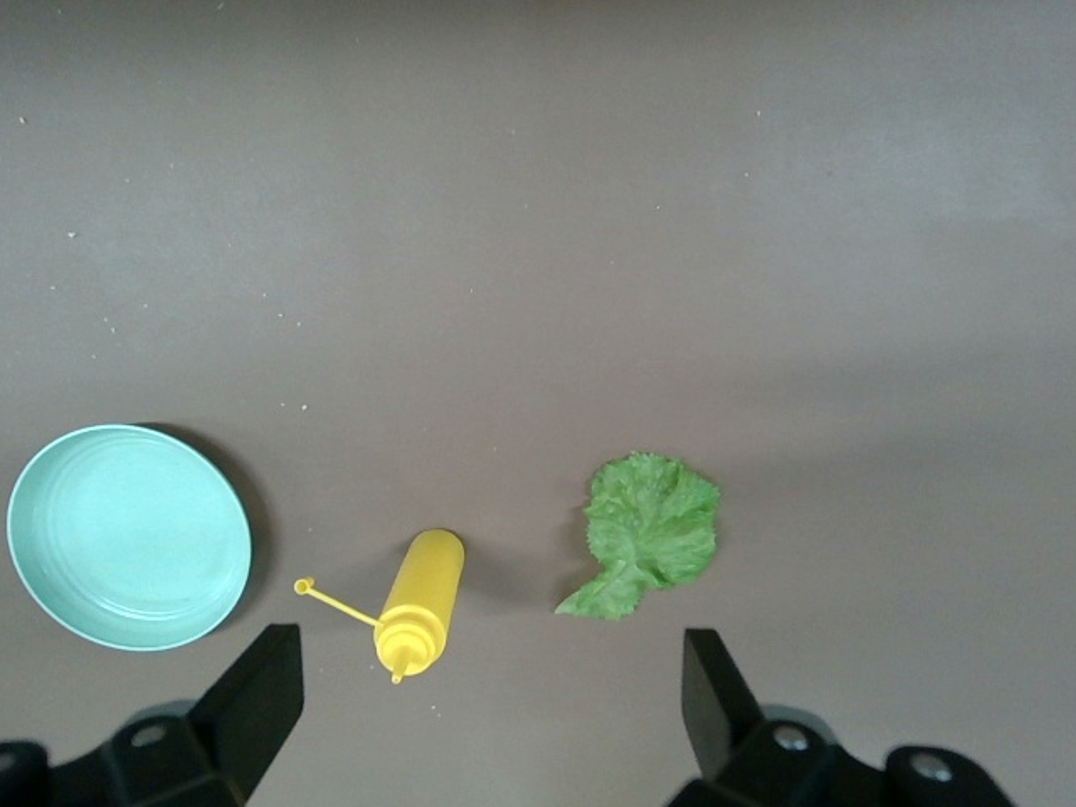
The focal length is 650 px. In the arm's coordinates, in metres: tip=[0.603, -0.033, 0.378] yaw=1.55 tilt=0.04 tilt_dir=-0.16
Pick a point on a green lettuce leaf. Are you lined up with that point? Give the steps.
Green lettuce leaf: at (651, 508)
Where the gripper would land: (527, 405)
Offset right in the picture: about 0.104 m
Offset up in the picture: about -0.088 m
Picture right, in the arm's axes = (cos(yaw), sin(yaw)) = (cos(1.55), sin(1.55)) = (0.021, 1.000)
Picture up, in the arm's axes = (-sin(yaw), cos(yaw)) = (-1.000, 0.021)
Move = offset right * picture right + offset up * picture up = 0.104 * (0.021, 1.000) + (-0.088) * (-1.000, 0.021) = (0.090, 0.102) m
Target = tip + move = (0.603, -0.033) + (0.090, 0.102) = (0.693, 0.069) m
Distance to move = sqrt(0.090^2 + 0.102^2) = 0.136 m
Lined up (within 0.02 m)? 0.136 >= 0.02, so no
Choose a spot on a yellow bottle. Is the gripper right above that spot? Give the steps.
Yellow bottle: at (416, 614)
Where the gripper would land: (527, 405)
Offset right in the picture: about -0.072 m
Offset up in the picture: about -0.117 m
Picture right, in the arm's axes = (cos(yaw), sin(yaw)) = (cos(1.55), sin(1.55)) = (0.021, 1.000)
Picture up, in the arm's axes = (-sin(yaw), cos(yaw)) = (-1.000, 0.021)
Move = offset right * picture right + offset up * picture up = -0.072 * (0.021, 1.000) + (-0.117) * (-1.000, 0.021) = (0.115, -0.074) m
Target = tip + move = (0.603, -0.033) + (0.115, -0.074) = (0.718, -0.107) m
Distance to move = sqrt(0.115^2 + (-0.074)^2) = 0.137 m
Lined up (within 0.02 m)? 0.137 >= 0.02, so no
